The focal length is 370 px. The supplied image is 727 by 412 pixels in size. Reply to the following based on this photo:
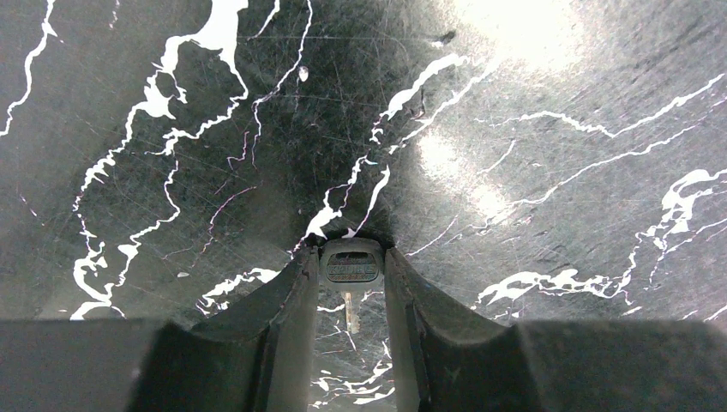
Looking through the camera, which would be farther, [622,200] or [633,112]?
[622,200]

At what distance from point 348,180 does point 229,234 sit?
52 millimetres

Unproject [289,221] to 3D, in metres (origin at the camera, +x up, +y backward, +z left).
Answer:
(-0.005, -0.139, 0.025)

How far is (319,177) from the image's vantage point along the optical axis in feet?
0.412

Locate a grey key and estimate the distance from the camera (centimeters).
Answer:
[350, 263], 14.8 centimeters

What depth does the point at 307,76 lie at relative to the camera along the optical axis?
104 millimetres

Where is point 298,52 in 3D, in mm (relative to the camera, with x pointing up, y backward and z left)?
(42, -100, 16)

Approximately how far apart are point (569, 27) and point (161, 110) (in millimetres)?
116

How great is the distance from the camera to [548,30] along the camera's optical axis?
97 millimetres

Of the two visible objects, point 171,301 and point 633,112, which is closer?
point 633,112

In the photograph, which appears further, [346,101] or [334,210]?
[334,210]

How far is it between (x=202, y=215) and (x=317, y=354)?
0.106 metres

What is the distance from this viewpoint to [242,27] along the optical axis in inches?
3.75

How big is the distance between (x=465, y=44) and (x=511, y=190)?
0.181 ft

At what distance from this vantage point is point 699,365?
0.032 metres

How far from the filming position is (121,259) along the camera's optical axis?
0.150 m

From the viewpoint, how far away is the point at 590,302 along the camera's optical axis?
0.174 meters

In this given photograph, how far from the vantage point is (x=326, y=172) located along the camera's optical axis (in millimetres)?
125
